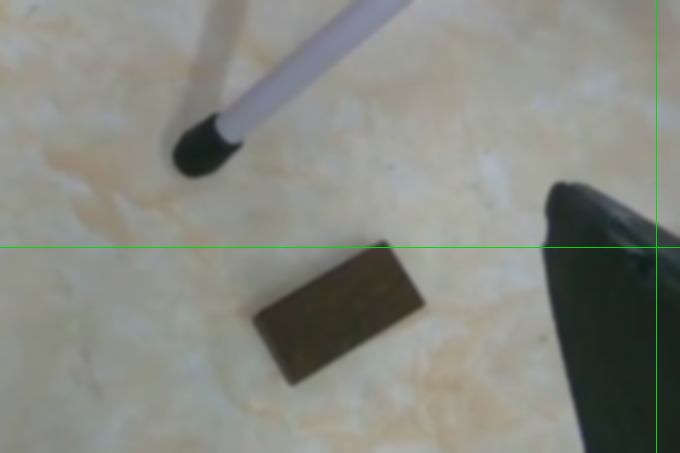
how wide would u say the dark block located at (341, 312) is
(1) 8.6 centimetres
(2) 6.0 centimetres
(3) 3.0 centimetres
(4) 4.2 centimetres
3
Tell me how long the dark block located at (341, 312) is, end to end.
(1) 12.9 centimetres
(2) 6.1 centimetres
2
